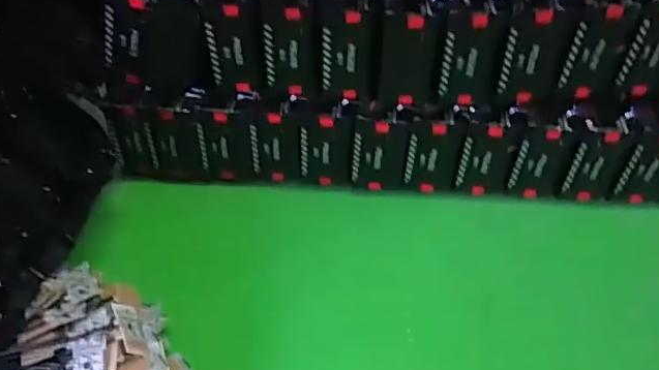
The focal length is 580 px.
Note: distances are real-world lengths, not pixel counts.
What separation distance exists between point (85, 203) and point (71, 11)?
214mm

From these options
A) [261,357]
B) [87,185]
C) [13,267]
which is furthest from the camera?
[87,185]

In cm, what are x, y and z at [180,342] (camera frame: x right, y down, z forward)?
(-12.9, 13.6, 49.8)

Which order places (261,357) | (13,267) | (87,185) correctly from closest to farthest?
1. (261,357)
2. (13,267)
3. (87,185)

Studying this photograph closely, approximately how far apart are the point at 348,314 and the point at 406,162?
189 millimetres

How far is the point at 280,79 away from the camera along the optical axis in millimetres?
579

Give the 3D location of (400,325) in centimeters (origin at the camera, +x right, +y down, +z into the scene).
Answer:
(6.4, 12.7, 52.8)

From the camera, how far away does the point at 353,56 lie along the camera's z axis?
0.555m

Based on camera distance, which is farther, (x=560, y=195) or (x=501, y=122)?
(x=560, y=195)

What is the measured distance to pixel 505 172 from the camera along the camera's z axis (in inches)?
25.31

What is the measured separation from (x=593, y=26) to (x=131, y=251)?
482 mm

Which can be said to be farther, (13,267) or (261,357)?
(13,267)

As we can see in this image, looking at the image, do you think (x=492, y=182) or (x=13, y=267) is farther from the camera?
(x=492, y=182)

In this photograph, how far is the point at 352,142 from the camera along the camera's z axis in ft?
2.047

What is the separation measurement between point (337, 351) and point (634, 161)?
1.227 ft

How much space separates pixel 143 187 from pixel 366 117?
26.4cm

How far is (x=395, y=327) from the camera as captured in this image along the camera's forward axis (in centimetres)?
52.6

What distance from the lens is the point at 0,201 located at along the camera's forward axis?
0.570m

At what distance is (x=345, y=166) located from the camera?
64.9 centimetres

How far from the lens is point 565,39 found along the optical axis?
0.542m

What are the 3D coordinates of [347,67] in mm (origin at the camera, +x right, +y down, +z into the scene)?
(17, -113, 564)

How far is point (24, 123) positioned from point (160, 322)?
280 mm

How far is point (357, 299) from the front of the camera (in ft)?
1.818
